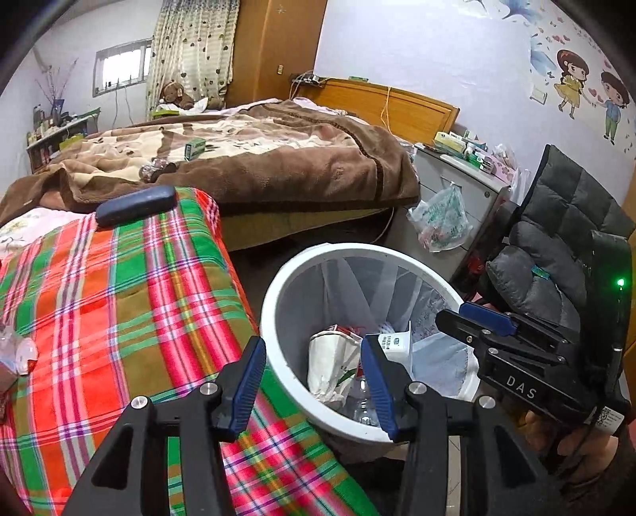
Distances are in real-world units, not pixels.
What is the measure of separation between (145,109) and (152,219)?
8.159ft

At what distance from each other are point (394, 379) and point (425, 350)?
0.861 feet

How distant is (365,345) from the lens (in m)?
0.11

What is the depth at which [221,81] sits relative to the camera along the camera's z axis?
5.783 ft

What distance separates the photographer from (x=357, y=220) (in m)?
0.99

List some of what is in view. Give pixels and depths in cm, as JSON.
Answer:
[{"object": "brown blanket", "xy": [247, 159], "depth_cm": 62.0}, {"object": "teddy bear", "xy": [175, 95], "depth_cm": 156.1}]

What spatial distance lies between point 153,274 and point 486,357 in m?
0.30

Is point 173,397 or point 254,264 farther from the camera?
point 254,264

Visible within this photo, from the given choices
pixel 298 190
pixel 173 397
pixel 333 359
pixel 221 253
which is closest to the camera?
pixel 173 397

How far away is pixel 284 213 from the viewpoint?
2.339 feet

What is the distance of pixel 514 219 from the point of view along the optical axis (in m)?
0.62

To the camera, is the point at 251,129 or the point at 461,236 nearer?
the point at 461,236

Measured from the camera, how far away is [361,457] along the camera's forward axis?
210mm

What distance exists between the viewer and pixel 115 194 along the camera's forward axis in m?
0.43

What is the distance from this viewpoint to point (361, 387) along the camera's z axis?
0.922 feet

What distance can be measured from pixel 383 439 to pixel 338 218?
2.619 ft

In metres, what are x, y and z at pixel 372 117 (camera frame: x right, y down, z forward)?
(0.361, -1.025, 1.280)

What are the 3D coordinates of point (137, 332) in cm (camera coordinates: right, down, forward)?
(-16.0, 4.9, 17.3)
